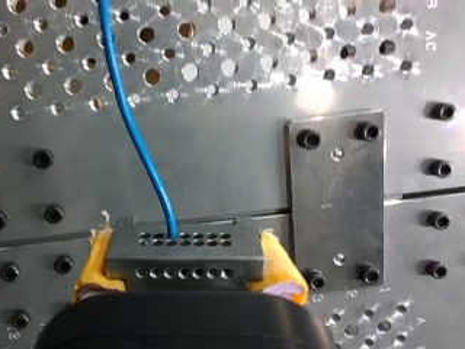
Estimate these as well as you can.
### Let's figure out how wide the small screwed metal plate @ x=336, y=197 is. [cm] Round it.
~5 cm.

### Compare the depth of the small screwed metal plate @ x=336, y=197 and the grey connector @ x=186, y=255. Which is farther?
The small screwed metal plate.

### The small screwed metal plate @ x=336, y=197 length (cm)? Round it.
~10 cm.

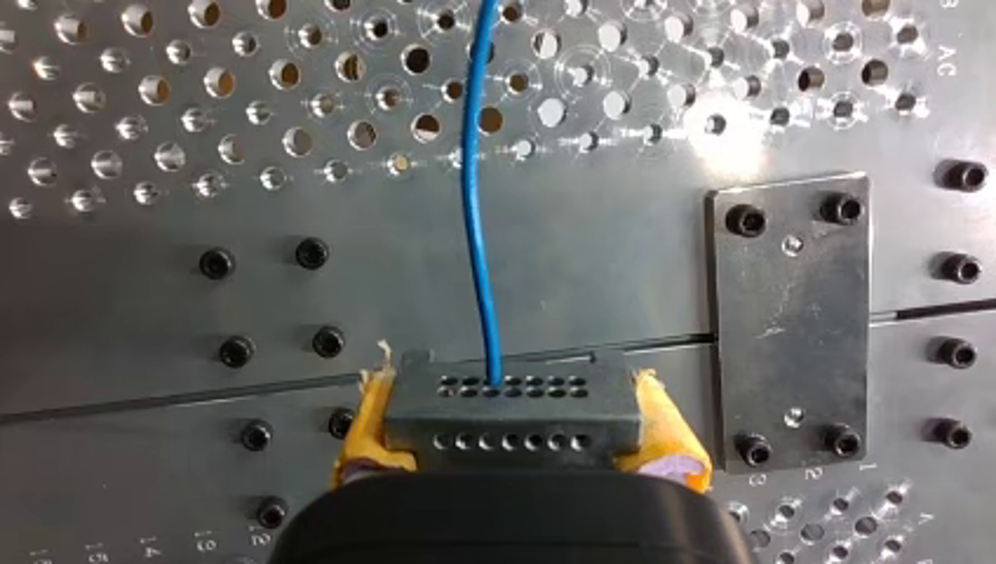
### Let's figure out how wide the bolted metal plate @ x=790, y=318 is. [cm] Round it.
~5 cm.

### Compare the depth of the dark grey connector @ x=510, y=412 and the bolted metal plate @ x=790, y=318. Which is farther?
The bolted metal plate.

### The bolted metal plate @ x=790, y=318 length (cm)? Round it.
~10 cm.

